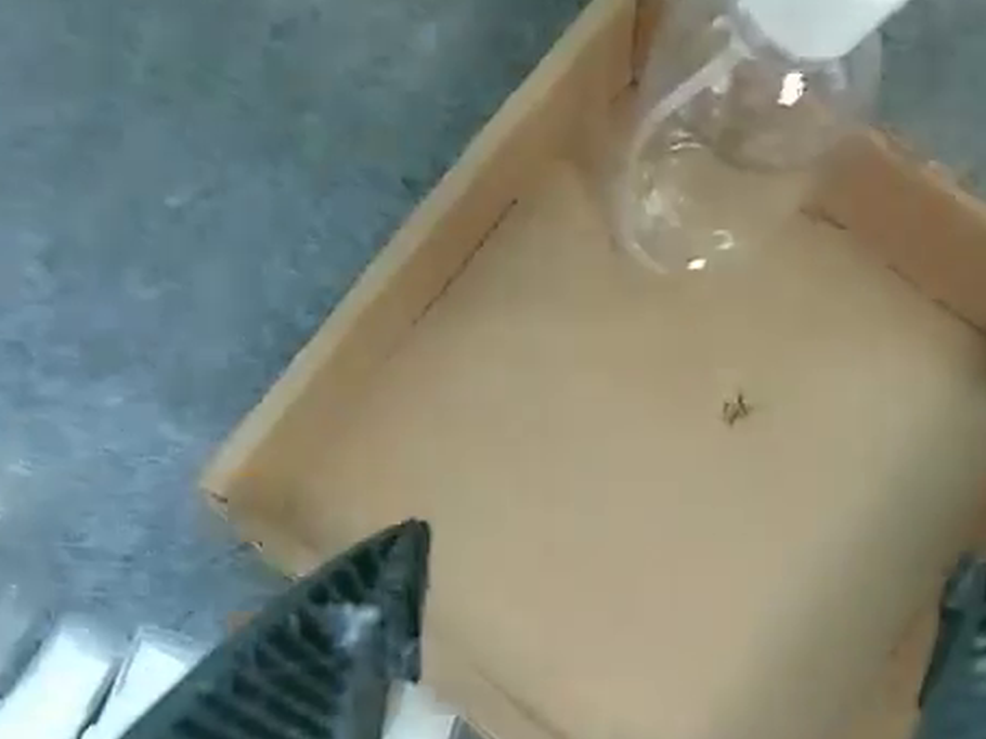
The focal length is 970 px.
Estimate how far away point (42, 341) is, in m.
0.246
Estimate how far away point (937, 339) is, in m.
0.245
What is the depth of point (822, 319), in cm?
24.6
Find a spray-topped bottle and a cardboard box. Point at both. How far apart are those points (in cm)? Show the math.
Spray-topped bottle: at (761, 74), depth ≈ 15.7 cm
Cardboard box: at (685, 590), depth ≈ 23.5 cm
Gap across the image ≈ 10.1 cm
Depth gap = 23.5 − 15.7 = 7.8 cm
Straight-line distance = √(gap across the image² + depth gap²) = √(10.1² + 7.8²) = 12.8 cm
